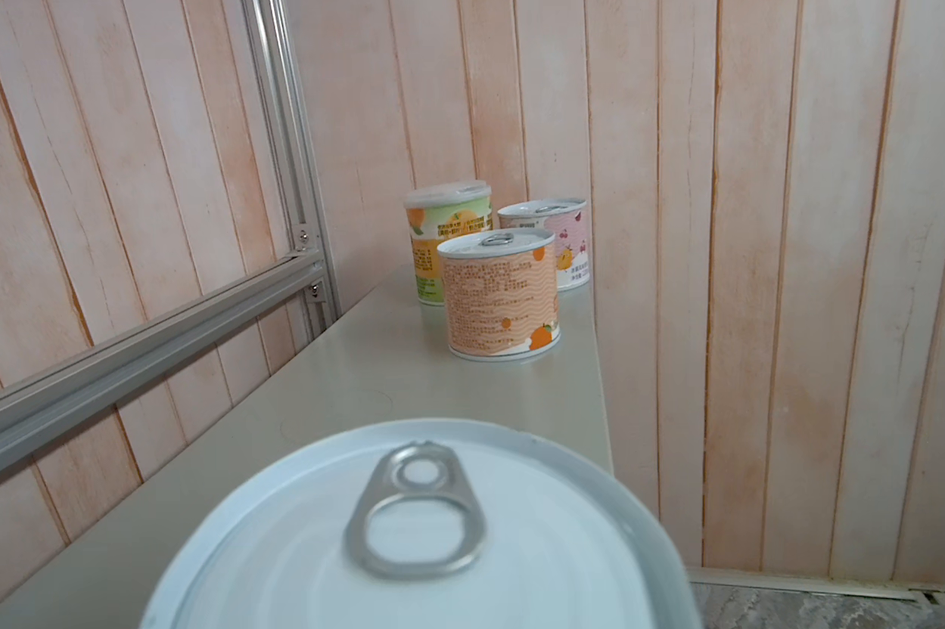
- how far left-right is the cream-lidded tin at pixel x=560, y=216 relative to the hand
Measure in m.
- Looks like 0.107 m right.
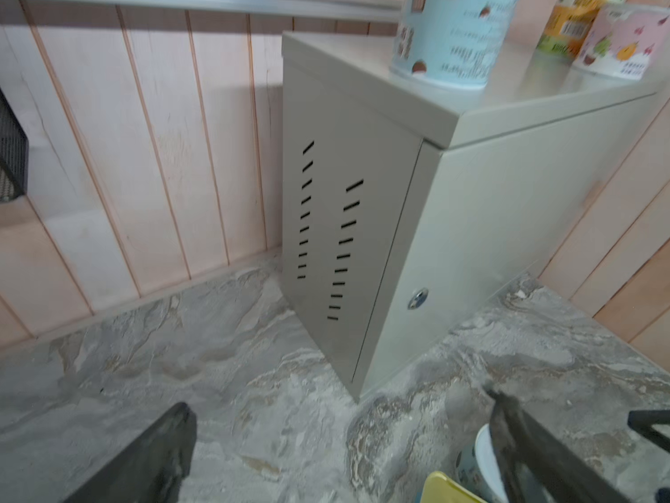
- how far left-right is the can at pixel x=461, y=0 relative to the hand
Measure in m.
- Looks like 0.073 m right.
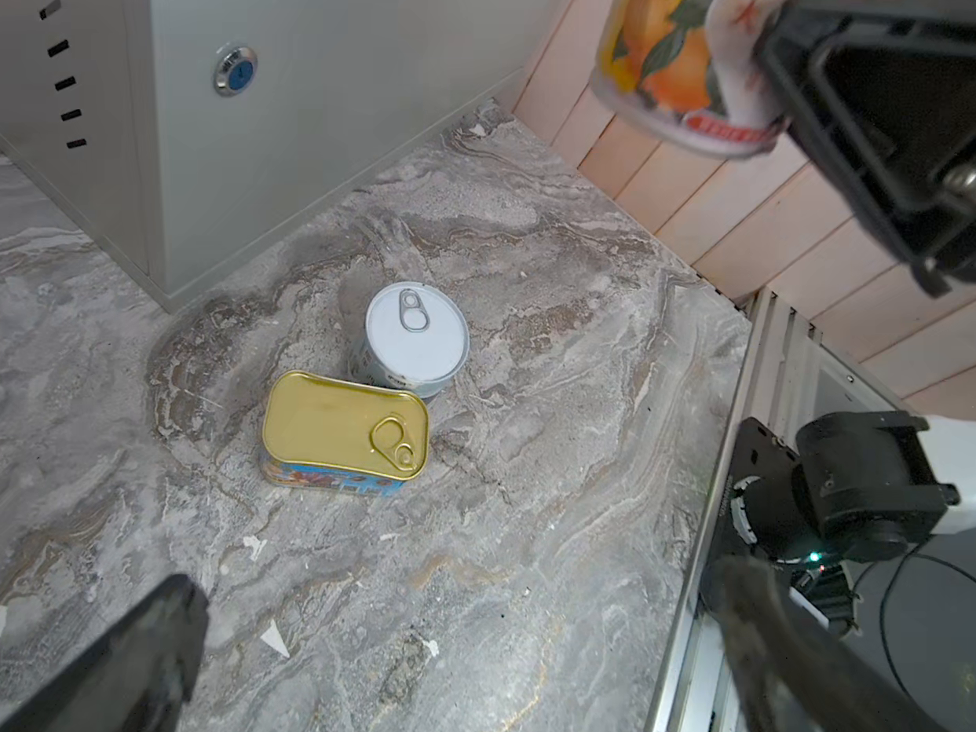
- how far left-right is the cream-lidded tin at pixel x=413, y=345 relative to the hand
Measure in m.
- Looks like 0.027 m left.
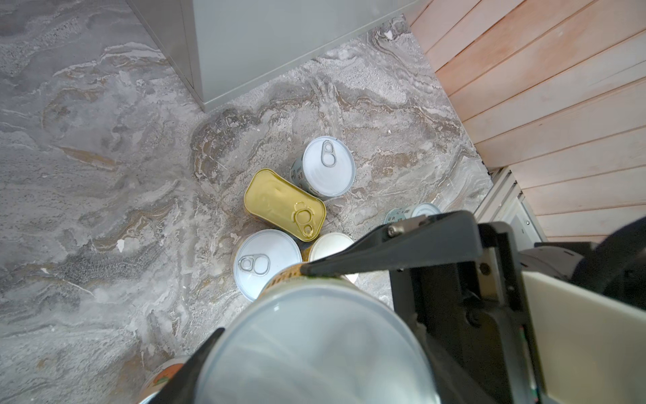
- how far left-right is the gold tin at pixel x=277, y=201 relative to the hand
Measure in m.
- Looks like 0.044 m left.
